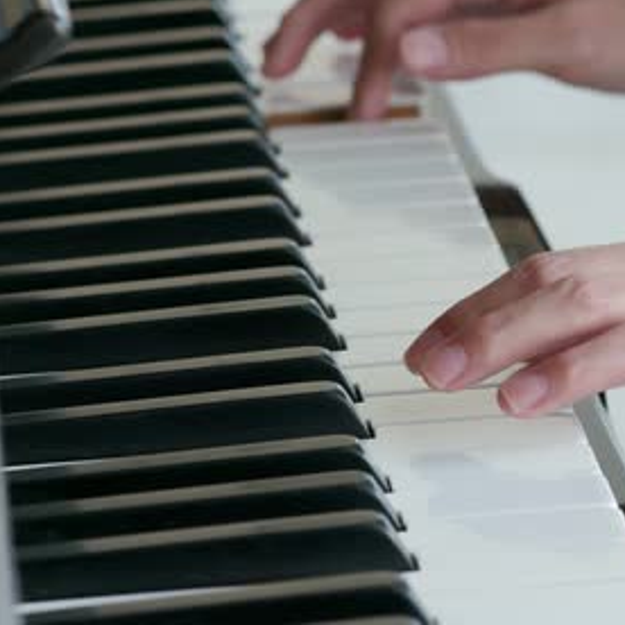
Q: Under 300 mm from the camera, the black piano key @ <211, 558>?
A: no
Q: Under 2000 mm from the camera, the white piano key @ <526, 549>?
A: yes
Q: Under 790 mm from the camera, the surface at <12, 26>?
A: yes
Q: Under 2000 mm from the camera, the surface at <608, 3>?
A: yes
